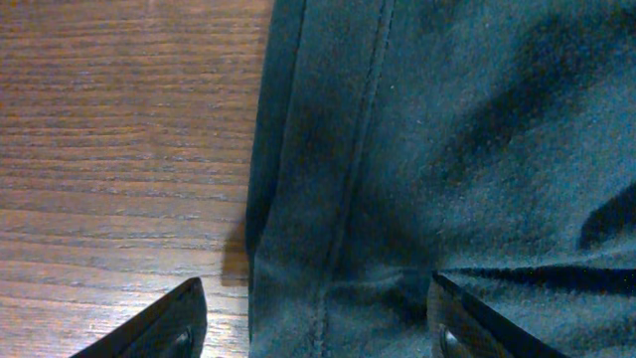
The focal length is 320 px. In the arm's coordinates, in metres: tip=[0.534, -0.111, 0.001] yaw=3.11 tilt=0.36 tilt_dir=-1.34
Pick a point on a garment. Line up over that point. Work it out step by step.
Garment: at (444, 154)
Spot straight below the gripper: (318, 283)
Gap right in the image ≈ 0.037 m
Gap up in the image ≈ 0.041 m
Image right, in the arm's axes = (cos(yaw), sin(yaw)) = (cos(3.11), sin(3.11)) = (-1.000, 0.032)
Image up, in the arm's axes = (-sin(yaw), cos(yaw)) = (-0.032, -1.000)
Move = gap right * image right + gap up * image up = 0.037 * (-1.000, 0.032) + 0.041 * (-0.032, -1.000) = (-0.038, -0.040) m
Target = tip + move = (0.534, -0.111) + (-0.038, -0.040) = (0.496, -0.151) m
Length of the move = sqrt((-0.038)^2 + (-0.040)^2) = 0.055 m
Lined up before the move (within 0.02 m)? 0.055 >= 0.02, so no
